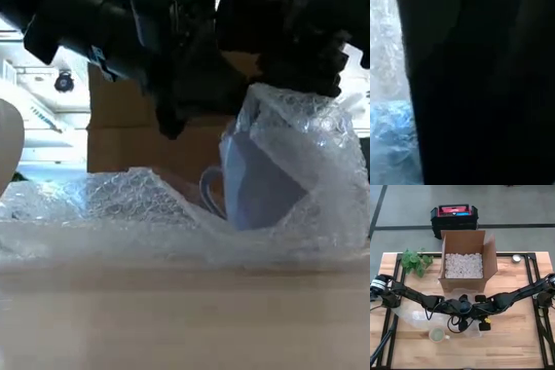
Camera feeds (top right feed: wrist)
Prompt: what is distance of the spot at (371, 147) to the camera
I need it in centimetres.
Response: 17.1 centimetres.

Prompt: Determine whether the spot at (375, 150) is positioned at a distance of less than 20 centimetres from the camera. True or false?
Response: True.

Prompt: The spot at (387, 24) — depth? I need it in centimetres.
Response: 17.8 centimetres.

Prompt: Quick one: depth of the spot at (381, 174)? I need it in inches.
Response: 6.6 inches.

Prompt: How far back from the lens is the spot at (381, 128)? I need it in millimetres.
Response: 172 millimetres.

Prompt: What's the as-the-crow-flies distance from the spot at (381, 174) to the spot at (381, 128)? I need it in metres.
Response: 0.025 metres.

